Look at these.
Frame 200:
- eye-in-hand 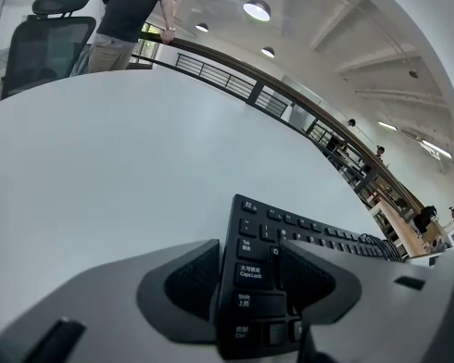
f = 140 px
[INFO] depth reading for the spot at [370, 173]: 85.3 centimeters
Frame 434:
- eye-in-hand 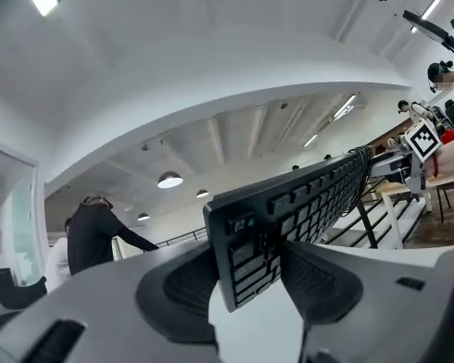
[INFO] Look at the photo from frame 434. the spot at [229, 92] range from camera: 142.3 centimeters
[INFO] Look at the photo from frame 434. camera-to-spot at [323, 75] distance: 134.2 centimeters
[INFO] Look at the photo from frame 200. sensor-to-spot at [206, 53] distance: 77.9 centimeters
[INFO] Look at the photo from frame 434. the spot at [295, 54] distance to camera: 143.3 centimeters
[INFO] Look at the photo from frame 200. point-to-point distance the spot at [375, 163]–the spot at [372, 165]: 3.0 centimeters
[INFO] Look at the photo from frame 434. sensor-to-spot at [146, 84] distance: 159.0 centimeters
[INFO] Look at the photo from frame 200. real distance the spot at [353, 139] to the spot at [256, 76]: 87.6 centimeters
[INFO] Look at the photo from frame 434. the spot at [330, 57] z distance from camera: 138.8 centimeters
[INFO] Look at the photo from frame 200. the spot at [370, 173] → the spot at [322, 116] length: 73.0 centimeters
